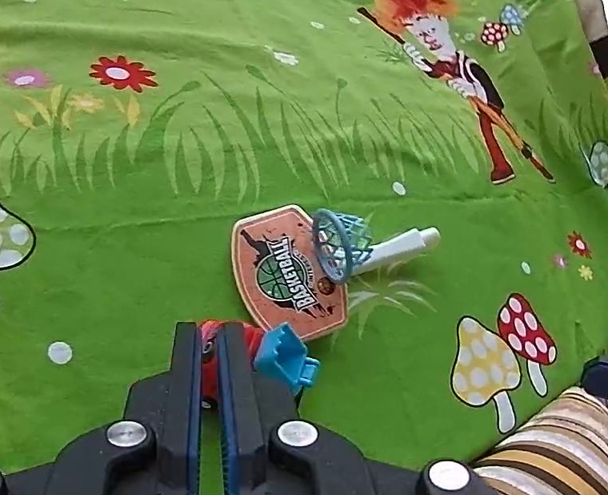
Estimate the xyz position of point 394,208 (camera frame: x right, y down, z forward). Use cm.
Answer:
(5.8, -2.4, 31.1)

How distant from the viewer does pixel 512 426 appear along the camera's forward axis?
10.63 inches

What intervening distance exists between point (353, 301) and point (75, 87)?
19.5 cm

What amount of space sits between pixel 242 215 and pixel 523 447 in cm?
20.5

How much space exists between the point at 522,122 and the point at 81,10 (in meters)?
0.424

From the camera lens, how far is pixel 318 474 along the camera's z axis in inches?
2.90

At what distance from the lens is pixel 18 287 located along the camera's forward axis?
181 mm

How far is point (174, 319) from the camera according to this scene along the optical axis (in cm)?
21.1

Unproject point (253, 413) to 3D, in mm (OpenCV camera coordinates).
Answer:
(-8, 31, 88)

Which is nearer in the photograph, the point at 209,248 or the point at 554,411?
the point at 209,248

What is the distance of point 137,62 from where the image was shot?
278mm

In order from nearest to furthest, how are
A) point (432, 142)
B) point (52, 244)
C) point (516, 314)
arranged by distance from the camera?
point (52, 244)
point (516, 314)
point (432, 142)

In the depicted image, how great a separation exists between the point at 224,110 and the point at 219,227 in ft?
0.277

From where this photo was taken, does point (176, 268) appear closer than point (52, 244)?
No

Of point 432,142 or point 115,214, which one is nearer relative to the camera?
point 115,214

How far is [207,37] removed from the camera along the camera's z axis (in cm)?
31.6

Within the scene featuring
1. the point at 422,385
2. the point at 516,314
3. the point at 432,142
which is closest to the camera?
the point at 422,385

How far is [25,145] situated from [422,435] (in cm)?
25.0

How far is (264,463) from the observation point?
0.078 metres

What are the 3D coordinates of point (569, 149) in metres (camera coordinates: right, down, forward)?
(0.274, -0.090, 0.443)

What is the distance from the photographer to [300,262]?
23.5 cm

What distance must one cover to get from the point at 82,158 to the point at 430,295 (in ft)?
0.687

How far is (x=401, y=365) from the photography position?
0.254 m
